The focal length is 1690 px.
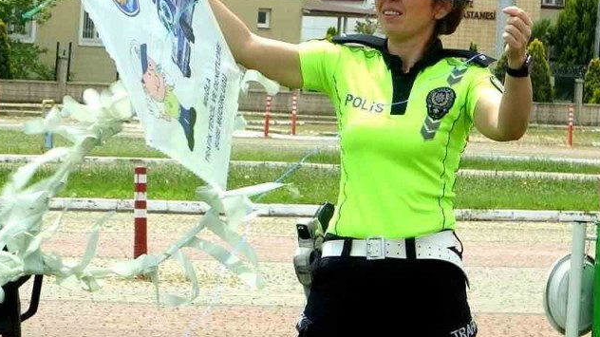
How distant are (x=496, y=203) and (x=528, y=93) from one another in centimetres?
1702

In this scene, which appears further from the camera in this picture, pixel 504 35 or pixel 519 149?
pixel 519 149

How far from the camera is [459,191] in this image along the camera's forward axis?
76.3 feet

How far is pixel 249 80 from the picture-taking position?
603 centimetres

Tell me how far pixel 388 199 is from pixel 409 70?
46cm

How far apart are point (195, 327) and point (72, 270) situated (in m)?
6.17

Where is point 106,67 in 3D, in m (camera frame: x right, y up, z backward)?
(-7.59, 3.95, -66.23)

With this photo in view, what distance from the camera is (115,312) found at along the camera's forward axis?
12.2 m

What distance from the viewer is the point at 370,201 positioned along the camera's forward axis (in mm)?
5284

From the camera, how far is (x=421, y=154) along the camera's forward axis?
17.4 ft

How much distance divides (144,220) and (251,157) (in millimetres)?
16173

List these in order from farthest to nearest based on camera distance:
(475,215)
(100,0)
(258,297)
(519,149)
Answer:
(519,149) → (475,215) → (258,297) → (100,0)

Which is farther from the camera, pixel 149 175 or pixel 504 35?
pixel 149 175

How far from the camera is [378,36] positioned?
573 cm

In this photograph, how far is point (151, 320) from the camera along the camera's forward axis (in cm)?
1193

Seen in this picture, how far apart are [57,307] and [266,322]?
155cm

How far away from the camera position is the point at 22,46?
6069 cm

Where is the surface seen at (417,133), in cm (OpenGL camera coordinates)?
(37, 11, -532)

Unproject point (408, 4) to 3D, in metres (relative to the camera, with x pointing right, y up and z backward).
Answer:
(0.35, 0.53, -5.44)

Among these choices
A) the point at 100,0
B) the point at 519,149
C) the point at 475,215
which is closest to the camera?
the point at 100,0

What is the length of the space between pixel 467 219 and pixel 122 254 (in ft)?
21.9

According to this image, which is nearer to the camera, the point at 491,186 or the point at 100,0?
the point at 100,0

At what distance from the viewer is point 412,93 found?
540 cm
